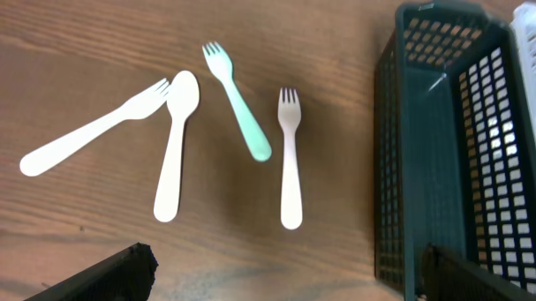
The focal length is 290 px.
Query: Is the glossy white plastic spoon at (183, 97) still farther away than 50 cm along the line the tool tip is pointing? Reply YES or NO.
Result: NO.
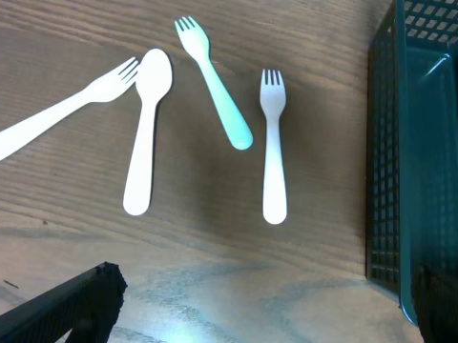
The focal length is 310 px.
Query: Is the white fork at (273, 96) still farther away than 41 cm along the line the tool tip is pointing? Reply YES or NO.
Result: NO.
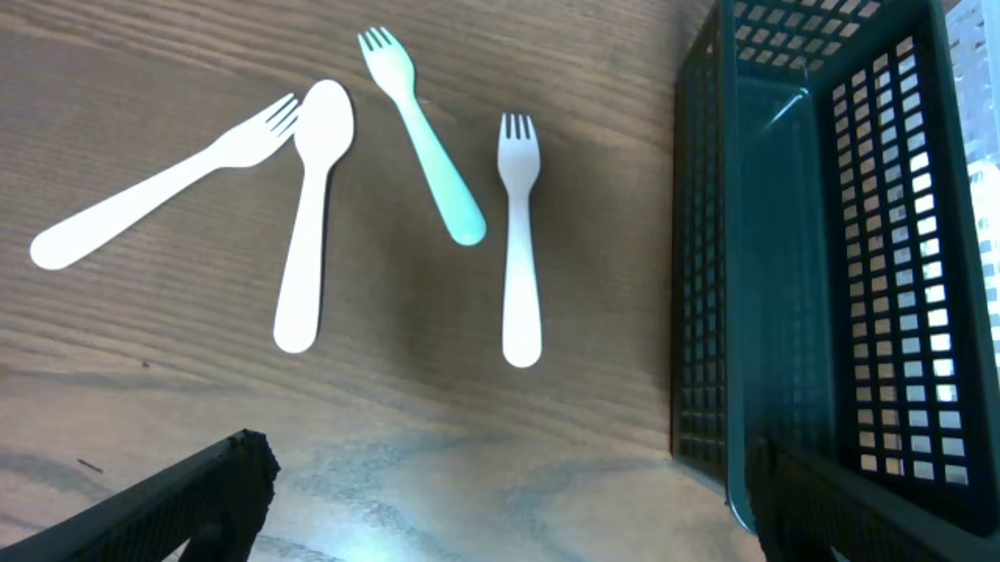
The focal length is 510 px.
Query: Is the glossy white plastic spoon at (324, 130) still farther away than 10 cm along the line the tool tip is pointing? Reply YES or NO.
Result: YES.
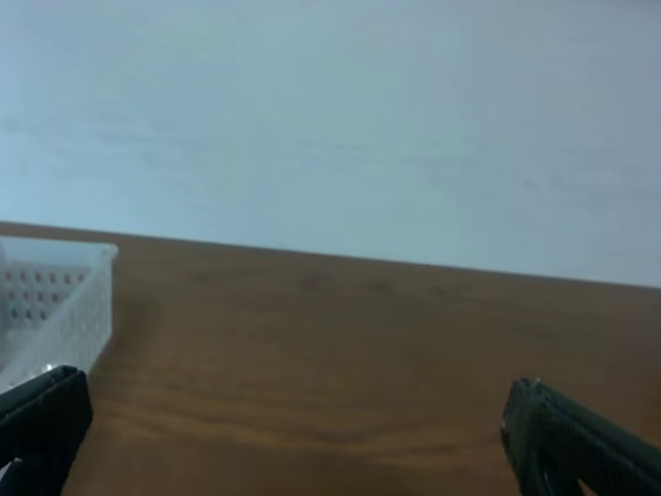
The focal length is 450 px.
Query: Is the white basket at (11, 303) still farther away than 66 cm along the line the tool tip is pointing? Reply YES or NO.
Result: NO.
